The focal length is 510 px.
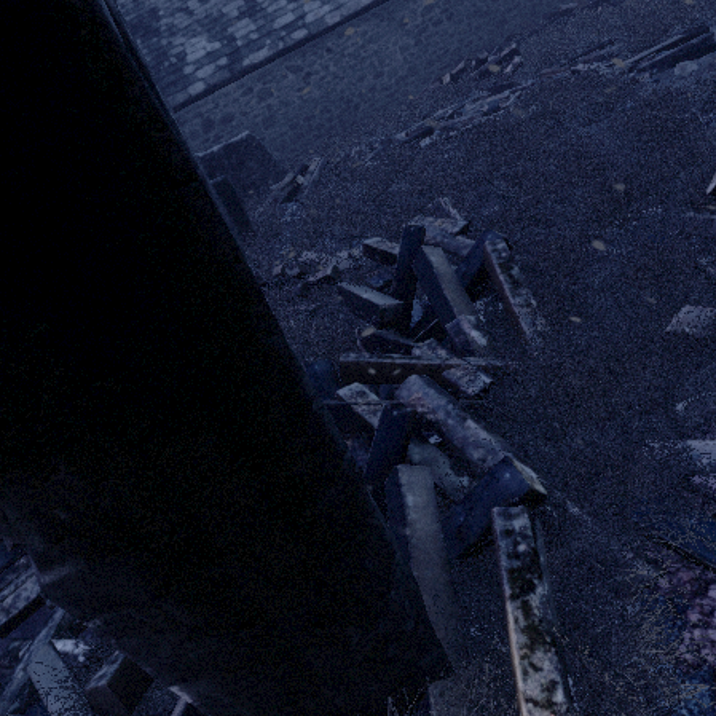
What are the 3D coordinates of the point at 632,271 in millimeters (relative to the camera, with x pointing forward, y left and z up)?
(3693, -1867, 564)

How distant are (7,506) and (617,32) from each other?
1381 cm

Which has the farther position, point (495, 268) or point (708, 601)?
point (495, 268)

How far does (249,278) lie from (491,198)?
19.9 feet

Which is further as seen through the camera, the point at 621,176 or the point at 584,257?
the point at 621,176

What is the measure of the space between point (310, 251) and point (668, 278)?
16.7 feet

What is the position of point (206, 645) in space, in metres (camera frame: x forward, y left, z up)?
(1.47, 0.47, -0.89)

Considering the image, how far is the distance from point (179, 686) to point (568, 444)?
2187 millimetres

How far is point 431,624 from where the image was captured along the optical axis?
1959mm

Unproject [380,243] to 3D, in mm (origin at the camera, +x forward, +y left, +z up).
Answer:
(5821, -226, 1232)

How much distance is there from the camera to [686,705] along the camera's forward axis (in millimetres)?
1858

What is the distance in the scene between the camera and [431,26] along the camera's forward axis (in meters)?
15.5

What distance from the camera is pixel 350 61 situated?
49.3 ft

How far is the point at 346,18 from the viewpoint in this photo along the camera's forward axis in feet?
47.5

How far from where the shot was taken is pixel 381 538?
175 centimetres

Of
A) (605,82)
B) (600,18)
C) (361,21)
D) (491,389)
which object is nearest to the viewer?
(491,389)

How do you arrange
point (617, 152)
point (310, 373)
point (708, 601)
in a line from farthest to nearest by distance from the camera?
point (617, 152), point (310, 373), point (708, 601)

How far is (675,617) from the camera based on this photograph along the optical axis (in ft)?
7.08

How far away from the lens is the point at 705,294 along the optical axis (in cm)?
337

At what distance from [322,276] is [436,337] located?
2110 millimetres

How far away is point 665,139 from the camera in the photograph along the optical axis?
5.66 metres

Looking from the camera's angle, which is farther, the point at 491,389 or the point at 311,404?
the point at 491,389

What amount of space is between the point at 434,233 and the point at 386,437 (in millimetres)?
3215
